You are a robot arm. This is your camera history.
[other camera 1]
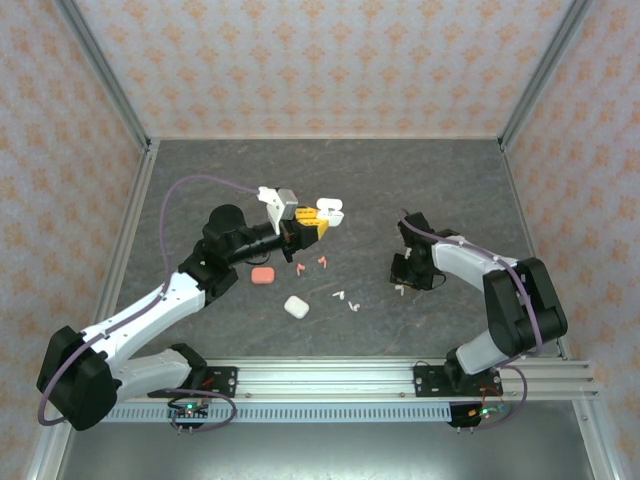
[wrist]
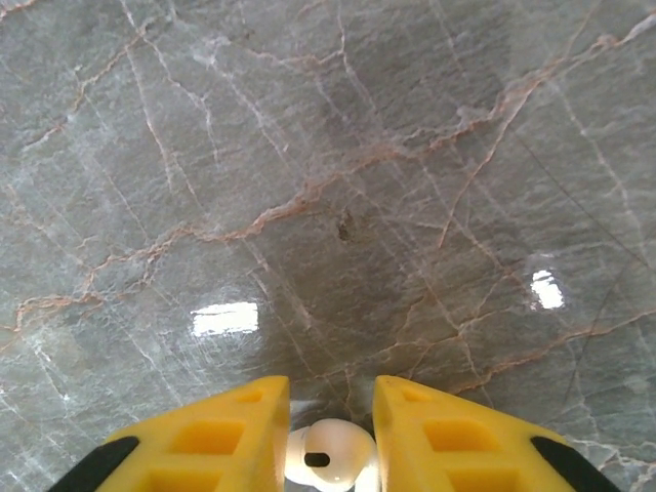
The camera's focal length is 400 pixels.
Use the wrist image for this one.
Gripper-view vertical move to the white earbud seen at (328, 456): down
